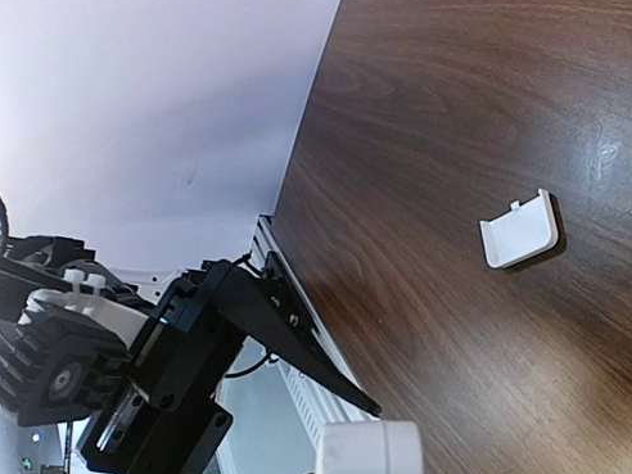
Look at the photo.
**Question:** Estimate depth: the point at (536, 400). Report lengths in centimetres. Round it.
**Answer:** Approximately 23 cm

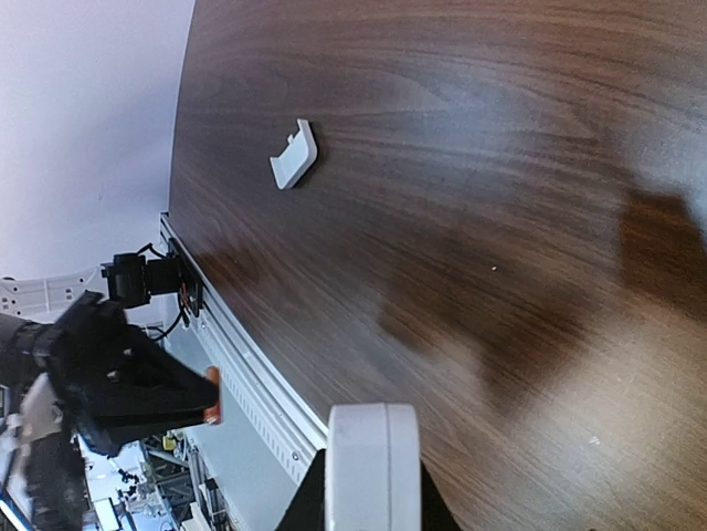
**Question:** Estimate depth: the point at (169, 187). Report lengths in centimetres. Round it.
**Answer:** Approximately 68 cm

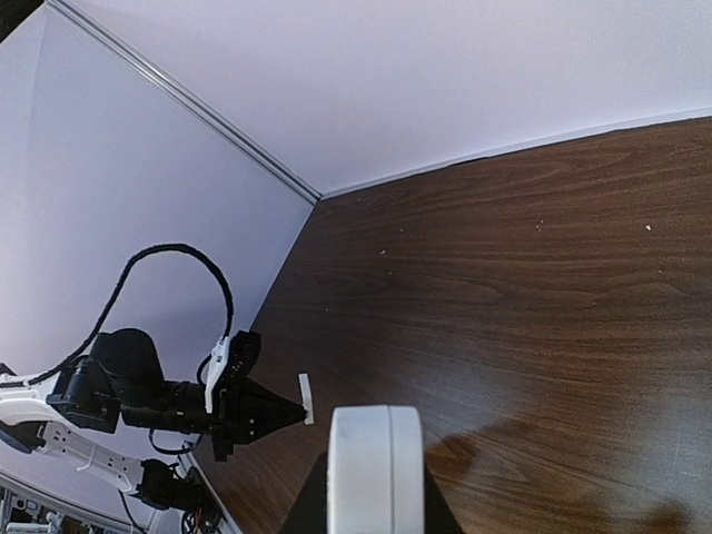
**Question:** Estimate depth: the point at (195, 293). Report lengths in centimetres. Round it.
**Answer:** Approximately 83 cm

